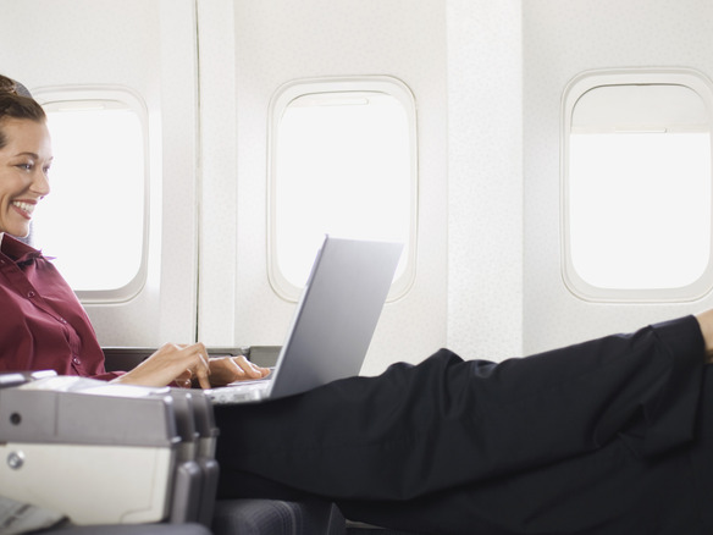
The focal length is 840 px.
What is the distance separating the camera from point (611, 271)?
10.9 feet

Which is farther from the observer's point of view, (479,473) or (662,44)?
(662,44)

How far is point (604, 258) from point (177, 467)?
95.3 inches

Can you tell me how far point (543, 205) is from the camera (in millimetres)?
3242

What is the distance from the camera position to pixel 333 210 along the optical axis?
359 centimetres

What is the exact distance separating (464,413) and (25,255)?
4.36ft

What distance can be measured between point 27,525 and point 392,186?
2499mm

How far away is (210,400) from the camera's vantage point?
157cm

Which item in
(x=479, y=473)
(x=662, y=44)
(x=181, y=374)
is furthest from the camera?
(x=662, y=44)

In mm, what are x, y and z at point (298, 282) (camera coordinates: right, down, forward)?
(-243, 64, 3547)

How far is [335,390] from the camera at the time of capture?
1.72 meters

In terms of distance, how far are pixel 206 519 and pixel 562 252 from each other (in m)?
2.22

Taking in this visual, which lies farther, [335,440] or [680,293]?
[680,293]

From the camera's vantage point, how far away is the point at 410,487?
1647 mm

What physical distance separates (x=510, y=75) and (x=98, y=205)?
74.6 inches

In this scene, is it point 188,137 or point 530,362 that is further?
point 188,137

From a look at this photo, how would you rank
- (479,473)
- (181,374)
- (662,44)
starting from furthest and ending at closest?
(662,44), (181,374), (479,473)

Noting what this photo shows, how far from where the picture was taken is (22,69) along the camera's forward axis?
3725mm

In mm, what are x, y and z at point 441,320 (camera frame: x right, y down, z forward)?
(344, 215, 3398)

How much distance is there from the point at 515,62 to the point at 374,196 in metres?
0.80

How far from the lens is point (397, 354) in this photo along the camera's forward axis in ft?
11.3

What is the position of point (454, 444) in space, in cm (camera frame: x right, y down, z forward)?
(19, 34, 163)

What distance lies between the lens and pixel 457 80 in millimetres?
3184
